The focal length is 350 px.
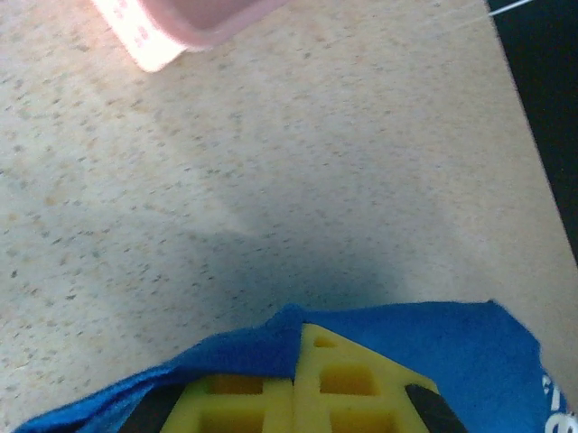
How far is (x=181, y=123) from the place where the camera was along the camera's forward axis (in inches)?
8.40

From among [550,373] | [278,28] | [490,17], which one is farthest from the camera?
[550,373]

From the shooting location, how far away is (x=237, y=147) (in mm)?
235

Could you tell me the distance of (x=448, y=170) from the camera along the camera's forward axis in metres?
0.37

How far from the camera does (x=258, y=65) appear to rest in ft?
0.78

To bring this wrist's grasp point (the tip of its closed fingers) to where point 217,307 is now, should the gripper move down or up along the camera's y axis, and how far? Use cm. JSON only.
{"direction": "down", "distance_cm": 2.7}

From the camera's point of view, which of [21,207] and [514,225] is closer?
[21,207]

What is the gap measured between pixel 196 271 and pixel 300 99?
0.472ft

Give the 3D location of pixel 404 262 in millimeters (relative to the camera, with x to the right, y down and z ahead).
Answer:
(113, 46, 344)

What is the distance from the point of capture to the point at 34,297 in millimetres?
180

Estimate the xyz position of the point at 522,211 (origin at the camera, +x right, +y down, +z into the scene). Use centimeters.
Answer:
(32.0, -0.6, 47.7)

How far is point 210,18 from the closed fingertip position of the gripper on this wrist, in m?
0.12

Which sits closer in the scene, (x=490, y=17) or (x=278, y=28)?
(x=278, y=28)

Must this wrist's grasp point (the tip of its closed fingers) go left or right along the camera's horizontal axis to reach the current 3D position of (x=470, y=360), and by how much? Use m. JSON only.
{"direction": "right", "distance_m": 0.091}

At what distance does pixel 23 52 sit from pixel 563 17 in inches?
18.34

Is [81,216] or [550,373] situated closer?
[81,216]

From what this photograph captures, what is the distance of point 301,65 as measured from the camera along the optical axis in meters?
0.26

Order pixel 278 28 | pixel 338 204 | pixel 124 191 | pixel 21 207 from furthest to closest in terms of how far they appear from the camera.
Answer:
pixel 338 204 → pixel 278 28 → pixel 124 191 → pixel 21 207

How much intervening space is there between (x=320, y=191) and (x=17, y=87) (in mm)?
195

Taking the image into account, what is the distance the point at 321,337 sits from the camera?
0.269 feet

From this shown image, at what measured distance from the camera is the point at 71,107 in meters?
0.18

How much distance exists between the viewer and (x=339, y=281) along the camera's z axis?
298 mm

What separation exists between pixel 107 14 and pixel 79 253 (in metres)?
0.12

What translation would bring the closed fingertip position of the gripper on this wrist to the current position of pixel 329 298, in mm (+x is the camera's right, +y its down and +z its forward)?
(32, 34, 200)

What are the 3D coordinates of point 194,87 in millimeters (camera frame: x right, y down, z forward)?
(-58, -80, 216)

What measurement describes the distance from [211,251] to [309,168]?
0.10 m

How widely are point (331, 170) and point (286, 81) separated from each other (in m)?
0.08
